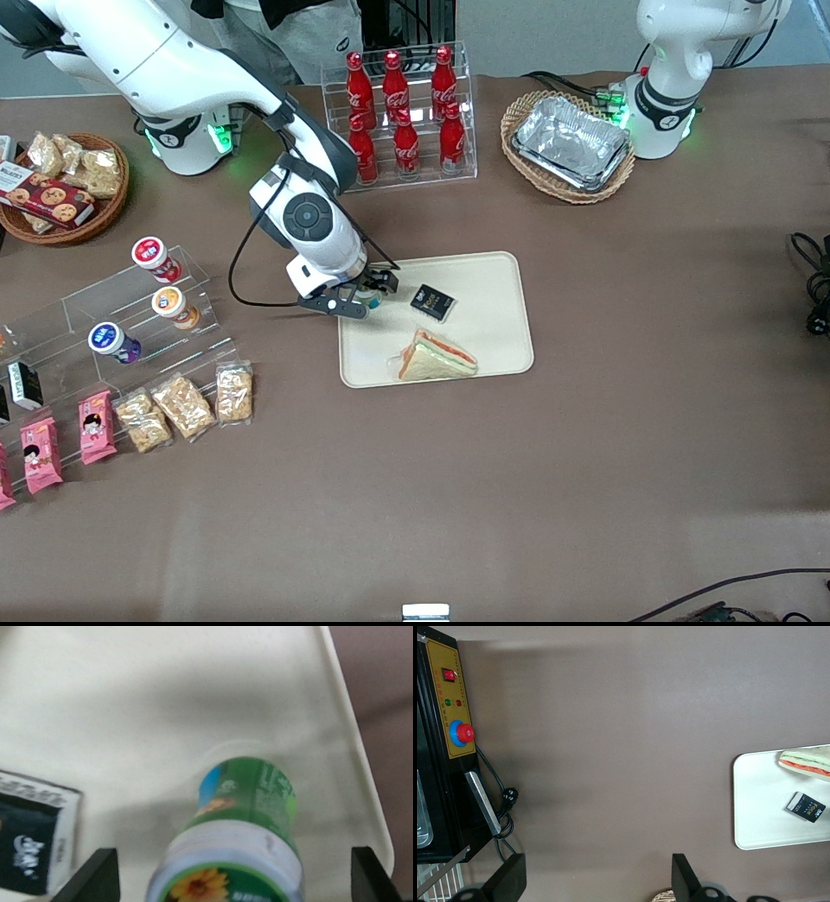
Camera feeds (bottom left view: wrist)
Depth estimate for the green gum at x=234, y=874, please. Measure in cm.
About 12.5 cm.
